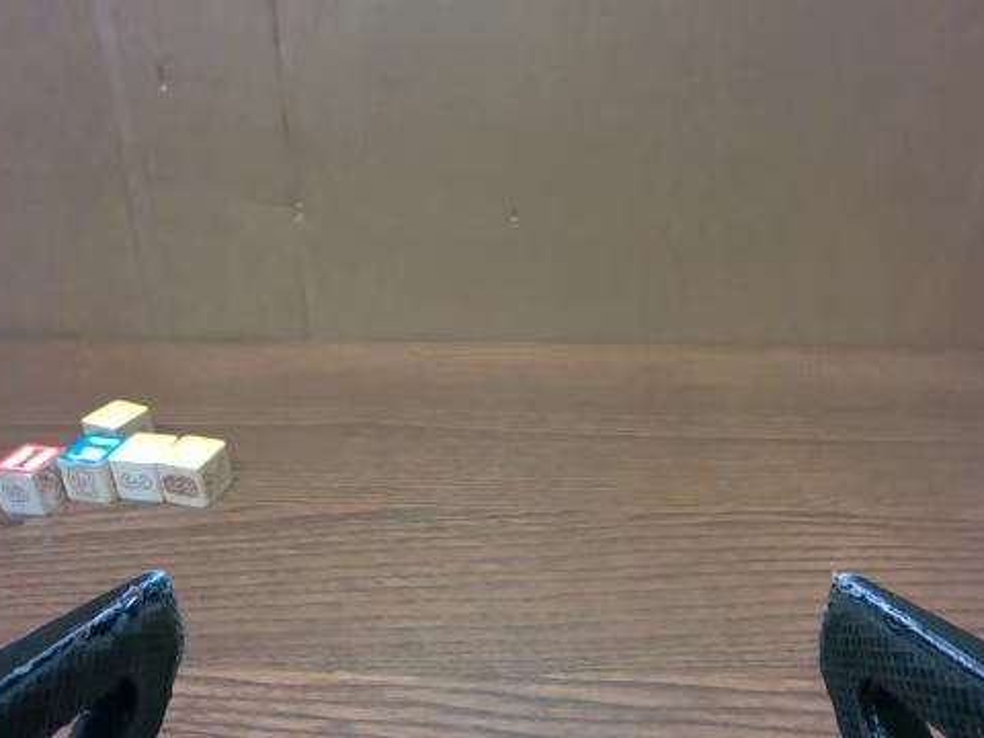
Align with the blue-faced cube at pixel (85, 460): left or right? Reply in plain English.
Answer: Should be left.
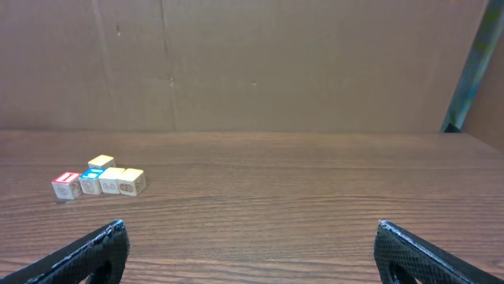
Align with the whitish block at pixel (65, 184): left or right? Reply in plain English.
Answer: Should be left.
